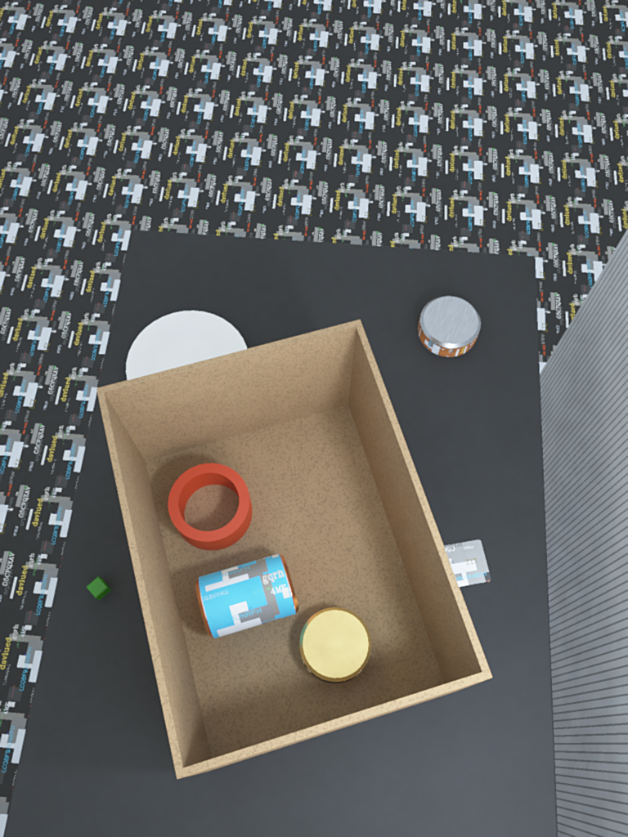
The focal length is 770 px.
Say whether the spot at pixel [327, 377] is located less than 50 cm from the camera that shot this.
no

depth of the spot at pixel [274, 479]
(in centimeters) Reply in plain English.
The z-distance from the camera to the spot at pixel [274, 479] is 101.8 cm.

Between the cube at [98, 588] and the can at [246, 596], how far is it? (in centimeters) Reply in plain English.
The estimated distance from the cube at [98, 588] to the can at [246, 596] is 19.7 cm.

How far is the spot at pixel [19, 610] located from the spot at pixel [122, 458]? (in centimeters) Reply in plain English.
The spot at pixel [19, 610] and the spot at pixel [122, 458] are 112.5 cm apart.

